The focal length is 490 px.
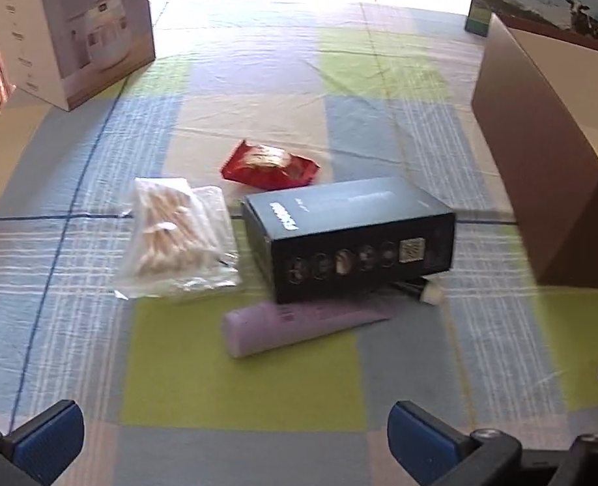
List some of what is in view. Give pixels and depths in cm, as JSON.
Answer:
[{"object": "lilac tube", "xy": [298, 326], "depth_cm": 29.9}, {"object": "black box", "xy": [350, 234], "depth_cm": 29.4}, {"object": "counter", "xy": [246, 381], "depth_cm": 29.2}, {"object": "red snack packet", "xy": [269, 163], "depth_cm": 38.4}]

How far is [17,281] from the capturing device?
327 mm

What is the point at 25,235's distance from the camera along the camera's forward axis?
0.356m

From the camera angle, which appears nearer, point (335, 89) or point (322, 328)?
point (322, 328)

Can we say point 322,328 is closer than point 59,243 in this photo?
Yes

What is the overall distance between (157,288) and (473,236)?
0.261 metres

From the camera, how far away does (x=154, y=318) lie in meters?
0.316

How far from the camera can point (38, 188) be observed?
391 mm

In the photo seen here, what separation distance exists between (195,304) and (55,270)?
4.63 inches

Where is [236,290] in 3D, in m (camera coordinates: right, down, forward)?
(-0.044, 0.033, 0.337)

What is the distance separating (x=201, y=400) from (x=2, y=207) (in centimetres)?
25.9

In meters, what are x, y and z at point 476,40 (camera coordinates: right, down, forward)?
(0.270, -0.302, 0.647)

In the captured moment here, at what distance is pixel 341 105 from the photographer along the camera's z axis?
0.496m

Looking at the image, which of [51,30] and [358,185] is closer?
[358,185]

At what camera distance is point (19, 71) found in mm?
468

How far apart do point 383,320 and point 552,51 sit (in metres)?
0.368

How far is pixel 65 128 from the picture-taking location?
447 mm

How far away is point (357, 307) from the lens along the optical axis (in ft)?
1.054
